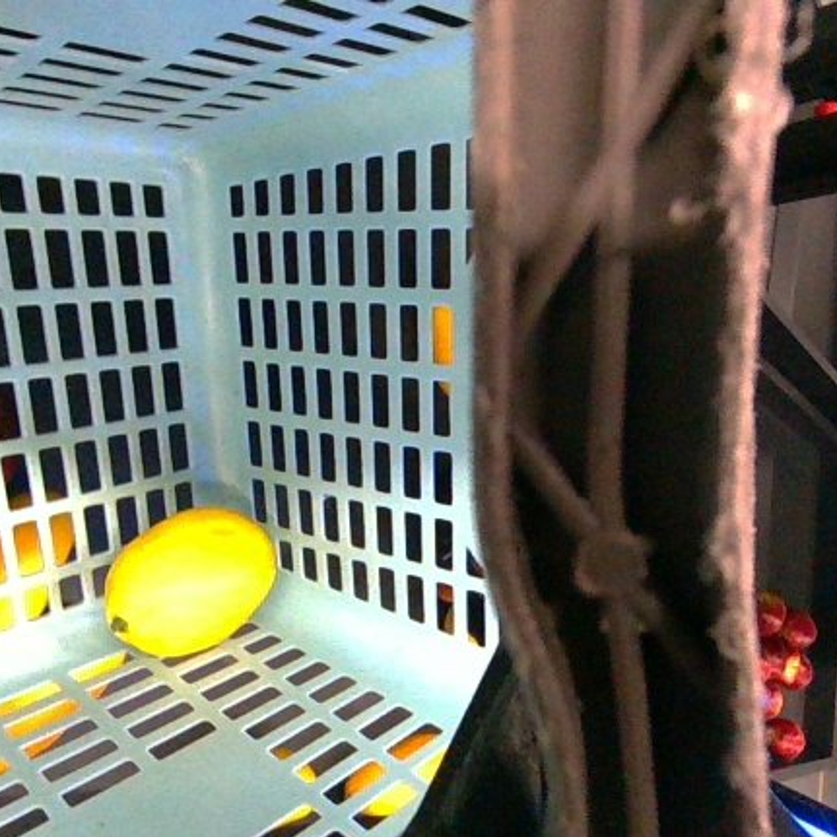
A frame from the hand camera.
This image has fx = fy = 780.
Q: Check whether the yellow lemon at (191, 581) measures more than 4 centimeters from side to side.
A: yes
